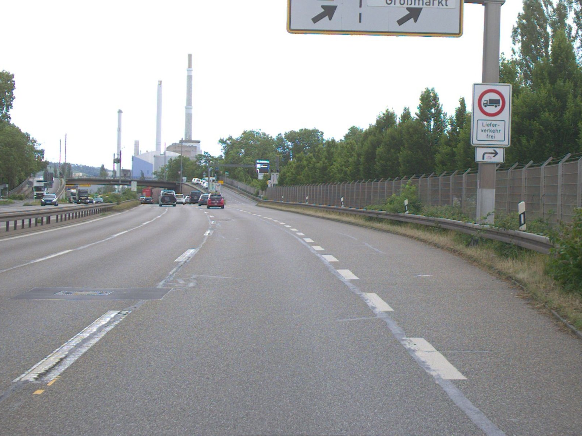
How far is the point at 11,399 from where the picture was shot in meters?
9.28

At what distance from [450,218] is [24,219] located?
18.4 meters

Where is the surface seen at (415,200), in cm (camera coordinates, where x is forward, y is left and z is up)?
(5096, -509, 74)

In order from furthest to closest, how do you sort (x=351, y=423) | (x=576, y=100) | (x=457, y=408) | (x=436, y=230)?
1. (x=436, y=230)
2. (x=576, y=100)
3. (x=457, y=408)
4. (x=351, y=423)

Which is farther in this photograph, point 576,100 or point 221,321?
point 576,100

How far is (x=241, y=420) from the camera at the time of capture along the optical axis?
8331mm

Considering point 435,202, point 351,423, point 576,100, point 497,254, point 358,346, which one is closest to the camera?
point 351,423

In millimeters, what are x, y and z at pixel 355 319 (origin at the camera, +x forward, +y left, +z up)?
(14960, -776, -1209)

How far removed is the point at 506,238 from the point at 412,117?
150 ft

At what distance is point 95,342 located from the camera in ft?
41.8

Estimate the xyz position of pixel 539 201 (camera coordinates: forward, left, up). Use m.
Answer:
(29.84, -5.96, 0.40)

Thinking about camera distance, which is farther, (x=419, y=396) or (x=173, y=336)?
(x=173, y=336)

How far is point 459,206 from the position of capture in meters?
41.0

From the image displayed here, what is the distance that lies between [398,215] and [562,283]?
35.3 metres

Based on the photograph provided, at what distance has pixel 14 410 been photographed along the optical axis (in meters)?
8.84

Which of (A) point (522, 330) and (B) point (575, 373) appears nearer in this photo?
(B) point (575, 373)

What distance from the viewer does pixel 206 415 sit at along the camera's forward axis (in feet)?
28.0

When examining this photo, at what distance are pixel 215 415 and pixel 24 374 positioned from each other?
2.55 m

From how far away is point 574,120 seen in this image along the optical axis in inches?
1593

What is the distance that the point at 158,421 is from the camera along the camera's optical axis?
8.35 metres

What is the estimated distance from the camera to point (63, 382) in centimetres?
1006

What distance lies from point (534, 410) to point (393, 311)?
24.2ft

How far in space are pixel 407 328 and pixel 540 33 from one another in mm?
68026
